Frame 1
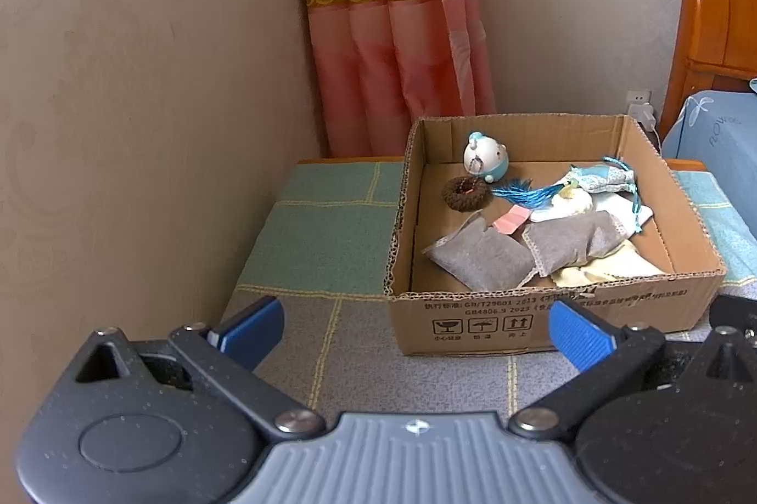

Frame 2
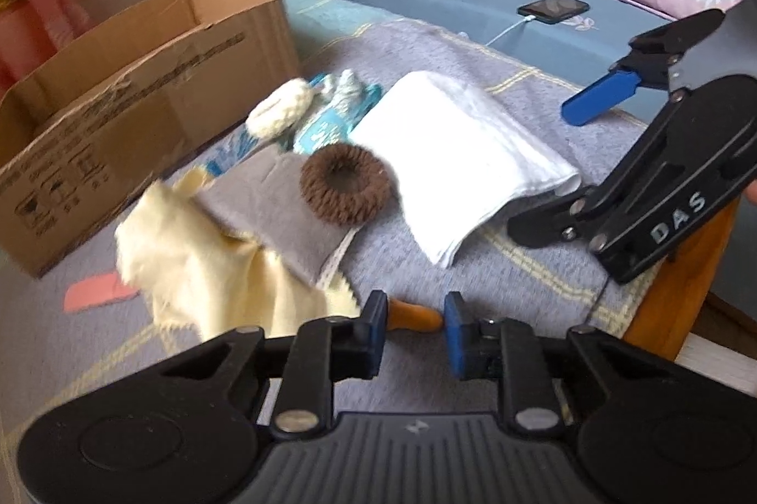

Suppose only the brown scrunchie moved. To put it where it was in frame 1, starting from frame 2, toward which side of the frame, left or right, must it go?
Right

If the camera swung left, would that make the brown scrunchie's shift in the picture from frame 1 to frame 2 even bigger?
No

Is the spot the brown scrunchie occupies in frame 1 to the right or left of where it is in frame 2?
Right

